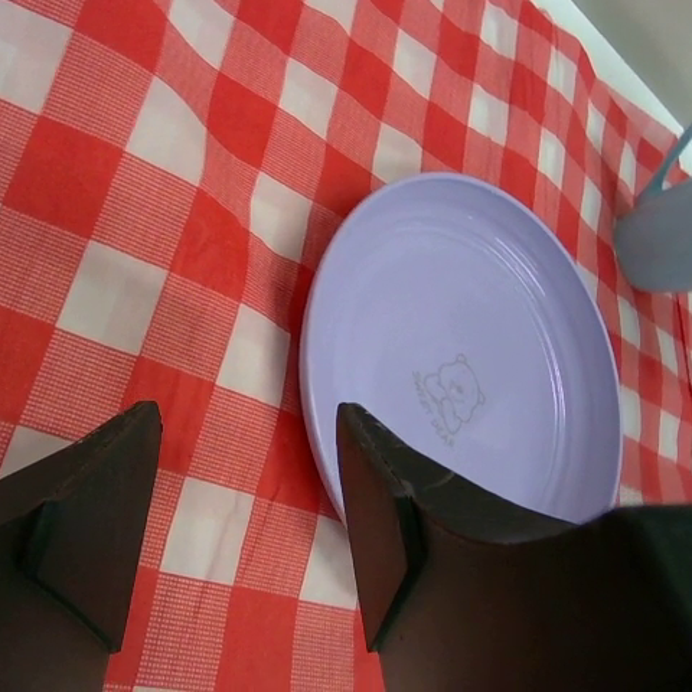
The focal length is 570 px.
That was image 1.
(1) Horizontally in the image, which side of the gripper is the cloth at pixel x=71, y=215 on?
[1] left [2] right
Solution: [1]
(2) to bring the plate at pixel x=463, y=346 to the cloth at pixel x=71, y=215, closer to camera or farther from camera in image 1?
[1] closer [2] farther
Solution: [1]
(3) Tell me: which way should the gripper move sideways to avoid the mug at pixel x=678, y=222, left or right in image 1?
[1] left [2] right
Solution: [1]
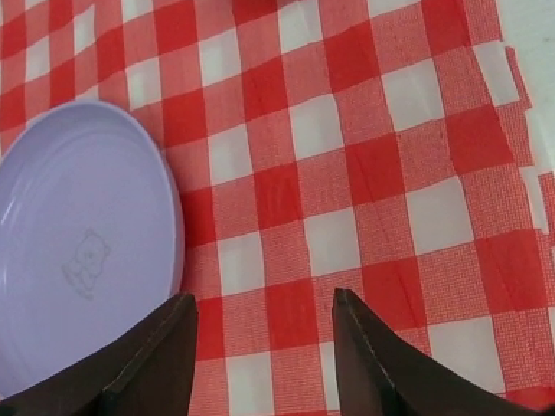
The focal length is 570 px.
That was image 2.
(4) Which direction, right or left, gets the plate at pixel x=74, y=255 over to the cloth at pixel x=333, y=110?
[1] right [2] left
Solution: [1]
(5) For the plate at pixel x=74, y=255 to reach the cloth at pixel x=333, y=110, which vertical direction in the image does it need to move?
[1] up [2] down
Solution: [1]
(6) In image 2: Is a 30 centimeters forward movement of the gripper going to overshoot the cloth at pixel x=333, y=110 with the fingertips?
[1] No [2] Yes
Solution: [2]
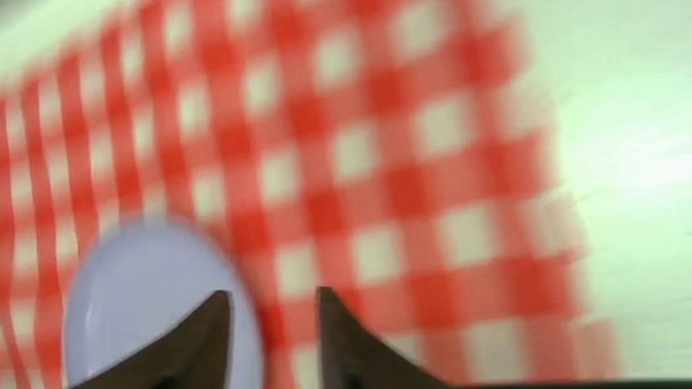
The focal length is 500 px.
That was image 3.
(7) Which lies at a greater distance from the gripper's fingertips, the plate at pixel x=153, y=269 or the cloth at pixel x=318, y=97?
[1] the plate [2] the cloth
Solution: [1]
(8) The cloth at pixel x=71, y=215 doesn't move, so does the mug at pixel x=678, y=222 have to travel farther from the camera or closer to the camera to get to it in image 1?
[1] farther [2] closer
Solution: [2]
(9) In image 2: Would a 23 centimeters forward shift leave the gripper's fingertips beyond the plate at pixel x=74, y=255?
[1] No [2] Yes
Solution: [2]
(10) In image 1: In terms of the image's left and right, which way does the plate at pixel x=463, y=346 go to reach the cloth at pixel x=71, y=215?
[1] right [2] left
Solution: [2]
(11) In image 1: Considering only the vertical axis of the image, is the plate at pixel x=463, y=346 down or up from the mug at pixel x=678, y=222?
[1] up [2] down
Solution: [2]
